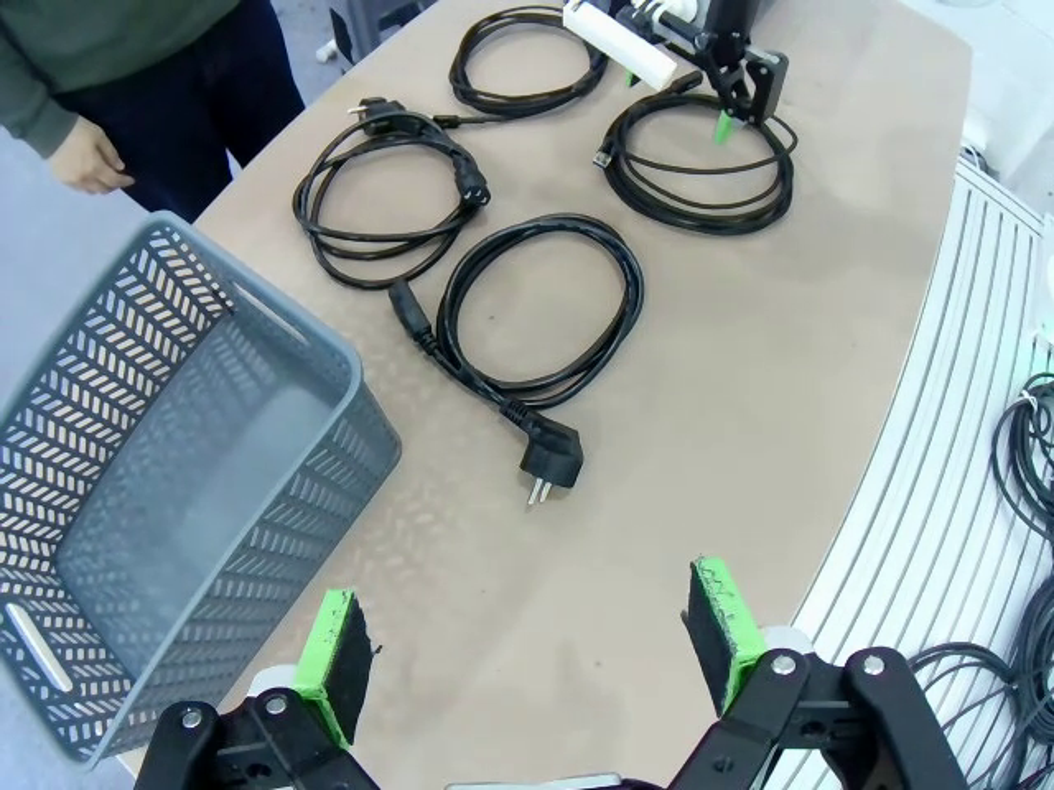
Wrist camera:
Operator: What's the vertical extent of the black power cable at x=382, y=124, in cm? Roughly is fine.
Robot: 4
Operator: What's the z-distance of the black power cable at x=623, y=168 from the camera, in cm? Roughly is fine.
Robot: 46
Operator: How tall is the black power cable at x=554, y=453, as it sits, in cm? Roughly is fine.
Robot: 4
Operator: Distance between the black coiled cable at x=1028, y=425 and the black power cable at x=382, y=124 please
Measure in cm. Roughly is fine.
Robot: 74
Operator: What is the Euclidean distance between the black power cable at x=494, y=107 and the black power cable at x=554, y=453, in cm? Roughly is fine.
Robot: 32
